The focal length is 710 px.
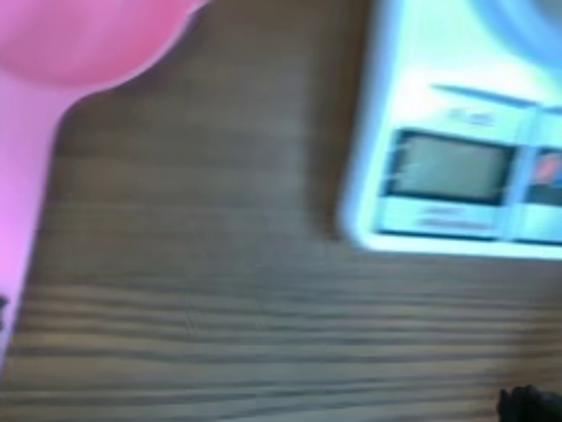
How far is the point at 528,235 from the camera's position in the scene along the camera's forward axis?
0.302 metres

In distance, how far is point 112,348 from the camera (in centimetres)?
22.4

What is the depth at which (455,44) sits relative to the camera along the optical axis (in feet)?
0.830

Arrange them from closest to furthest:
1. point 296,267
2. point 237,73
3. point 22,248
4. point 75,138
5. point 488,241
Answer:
1. point 22,248
2. point 75,138
3. point 237,73
4. point 296,267
5. point 488,241

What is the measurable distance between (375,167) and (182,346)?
0.089m

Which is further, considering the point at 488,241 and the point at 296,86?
the point at 488,241

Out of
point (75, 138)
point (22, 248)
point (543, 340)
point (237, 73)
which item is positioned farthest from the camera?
point (543, 340)

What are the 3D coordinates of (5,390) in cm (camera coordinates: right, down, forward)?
(-8.2, 5.4, 20.6)

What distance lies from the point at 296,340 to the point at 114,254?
0.262 feet

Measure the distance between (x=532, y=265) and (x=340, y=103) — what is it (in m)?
0.132

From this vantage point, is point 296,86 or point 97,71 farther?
point 296,86

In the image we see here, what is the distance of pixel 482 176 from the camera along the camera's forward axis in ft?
0.910

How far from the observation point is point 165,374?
0.236 m

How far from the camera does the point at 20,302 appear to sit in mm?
204

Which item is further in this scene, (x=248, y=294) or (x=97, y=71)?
(x=248, y=294)

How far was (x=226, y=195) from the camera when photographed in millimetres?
238

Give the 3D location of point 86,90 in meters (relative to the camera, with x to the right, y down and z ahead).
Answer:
(-0.048, -0.030, 0.169)

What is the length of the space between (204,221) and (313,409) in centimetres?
8.9

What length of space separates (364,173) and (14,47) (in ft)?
0.408

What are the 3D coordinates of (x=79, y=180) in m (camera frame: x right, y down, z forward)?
(-0.061, -0.009, 0.208)

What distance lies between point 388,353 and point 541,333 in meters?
0.091

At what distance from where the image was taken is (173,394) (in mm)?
239

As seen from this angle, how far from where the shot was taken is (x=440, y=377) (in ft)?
1.018
